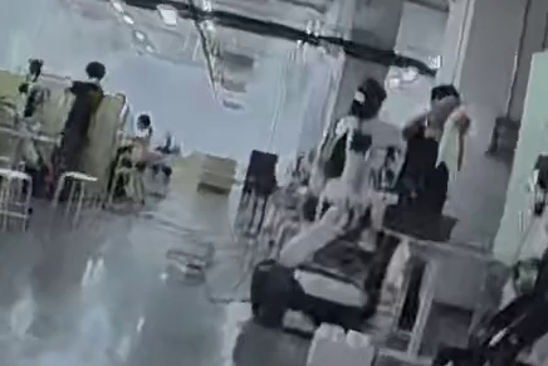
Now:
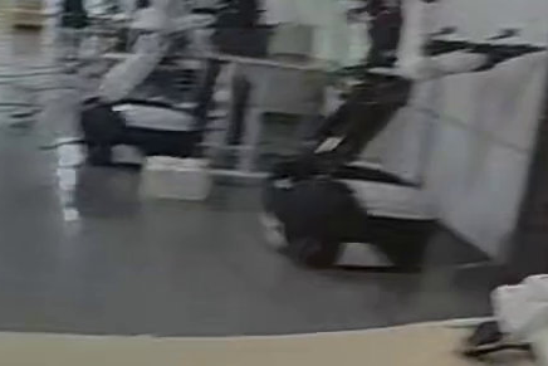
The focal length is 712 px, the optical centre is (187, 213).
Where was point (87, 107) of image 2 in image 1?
[262, 268]
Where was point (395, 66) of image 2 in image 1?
out of view
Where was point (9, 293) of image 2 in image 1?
out of view
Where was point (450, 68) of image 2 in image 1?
out of view
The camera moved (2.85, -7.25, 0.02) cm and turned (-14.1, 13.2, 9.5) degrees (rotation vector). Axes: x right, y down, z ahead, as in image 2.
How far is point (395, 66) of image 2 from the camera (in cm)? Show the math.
In image 1: out of view, so can't triangulate
Depth ≈ 274.7 cm
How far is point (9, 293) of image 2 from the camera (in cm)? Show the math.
In image 1: out of view, so can't triangulate
Depth ≈ 230.6 cm
